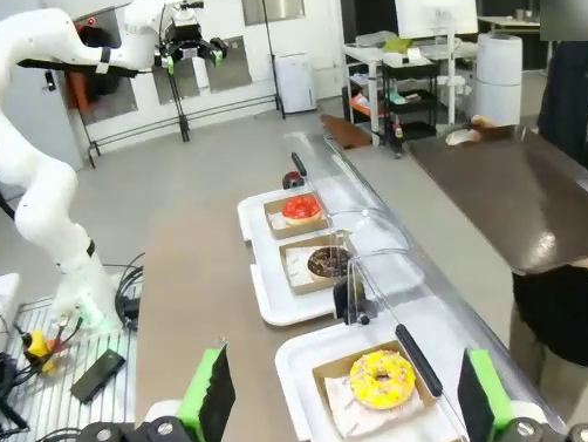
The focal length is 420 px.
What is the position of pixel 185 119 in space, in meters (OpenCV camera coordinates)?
(-1.137, -1.064, 4.305)

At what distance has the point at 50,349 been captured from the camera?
0.878 metres

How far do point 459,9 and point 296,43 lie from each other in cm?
216.2

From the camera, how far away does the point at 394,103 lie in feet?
9.826

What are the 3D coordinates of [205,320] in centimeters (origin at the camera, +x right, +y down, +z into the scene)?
(-16.5, 18.3, 76.8)

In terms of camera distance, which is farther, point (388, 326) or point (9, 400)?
point (9, 400)

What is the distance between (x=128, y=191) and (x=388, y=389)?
128.21 inches

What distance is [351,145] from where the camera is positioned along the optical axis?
332.9 centimetres

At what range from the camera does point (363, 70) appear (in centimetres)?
379.8

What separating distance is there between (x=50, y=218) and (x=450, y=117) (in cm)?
296.2

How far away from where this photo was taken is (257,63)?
419.0 cm

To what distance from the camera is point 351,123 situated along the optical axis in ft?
11.878

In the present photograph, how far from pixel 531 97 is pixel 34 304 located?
14.651ft

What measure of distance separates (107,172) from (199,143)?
946mm

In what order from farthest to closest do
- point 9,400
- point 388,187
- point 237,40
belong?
point 237,40
point 388,187
point 9,400

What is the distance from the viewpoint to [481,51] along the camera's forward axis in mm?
2799

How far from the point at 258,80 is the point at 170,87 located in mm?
915

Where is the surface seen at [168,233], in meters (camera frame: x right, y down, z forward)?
(-0.315, 0.031, 1.041)

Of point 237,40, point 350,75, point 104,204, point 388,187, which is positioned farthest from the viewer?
point 237,40

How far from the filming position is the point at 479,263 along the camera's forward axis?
78.22 inches

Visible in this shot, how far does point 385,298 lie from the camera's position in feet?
2.288

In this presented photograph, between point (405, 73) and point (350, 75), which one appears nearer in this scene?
point (405, 73)
